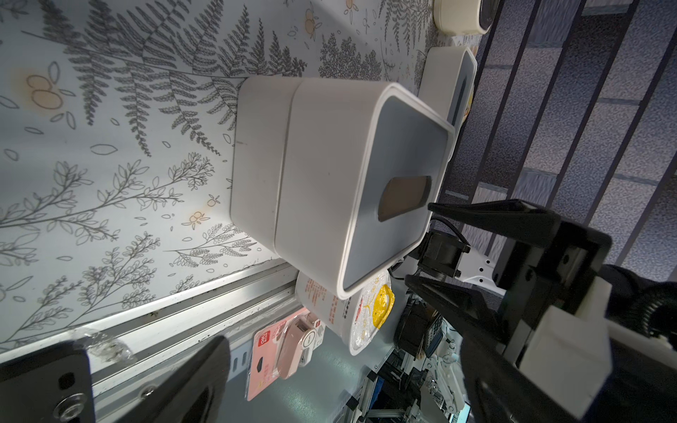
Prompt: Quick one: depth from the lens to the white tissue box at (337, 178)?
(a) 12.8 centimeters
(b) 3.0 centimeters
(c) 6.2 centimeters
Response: a

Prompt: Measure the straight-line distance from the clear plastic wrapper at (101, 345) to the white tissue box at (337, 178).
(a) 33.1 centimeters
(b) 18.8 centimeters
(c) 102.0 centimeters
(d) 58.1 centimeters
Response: b

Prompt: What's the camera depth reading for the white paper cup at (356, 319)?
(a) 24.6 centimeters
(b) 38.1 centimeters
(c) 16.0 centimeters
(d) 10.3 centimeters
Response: a

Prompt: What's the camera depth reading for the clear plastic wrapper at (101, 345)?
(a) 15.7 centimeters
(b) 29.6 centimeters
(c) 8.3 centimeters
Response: a

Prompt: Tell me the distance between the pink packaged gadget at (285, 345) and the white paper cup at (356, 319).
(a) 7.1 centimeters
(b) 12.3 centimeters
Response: b

